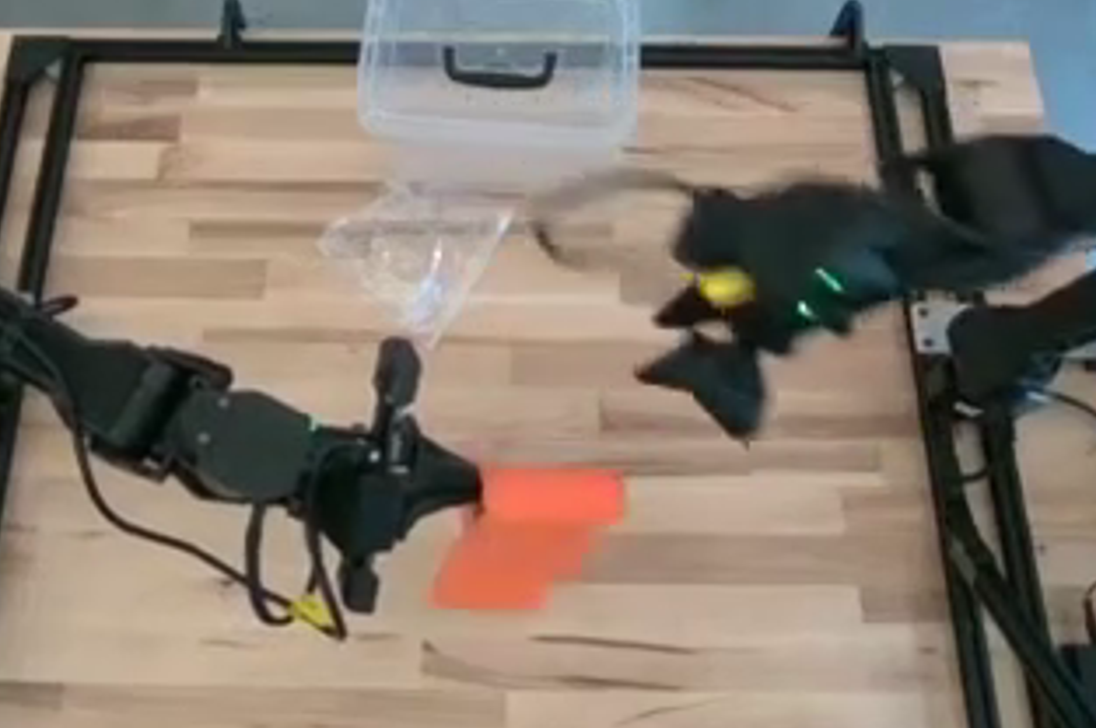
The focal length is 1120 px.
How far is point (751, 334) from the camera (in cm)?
69.4
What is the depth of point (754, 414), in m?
0.654
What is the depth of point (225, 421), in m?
0.645
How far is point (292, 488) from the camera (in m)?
0.719
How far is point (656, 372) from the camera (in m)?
0.738
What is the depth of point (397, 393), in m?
0.718
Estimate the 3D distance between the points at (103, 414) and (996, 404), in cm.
70.5
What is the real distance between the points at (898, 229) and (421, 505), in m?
0.355
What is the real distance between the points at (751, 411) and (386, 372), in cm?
22.9
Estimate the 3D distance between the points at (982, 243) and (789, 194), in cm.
10.5
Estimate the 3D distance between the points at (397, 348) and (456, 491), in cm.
11.5
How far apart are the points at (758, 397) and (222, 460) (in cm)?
31.5
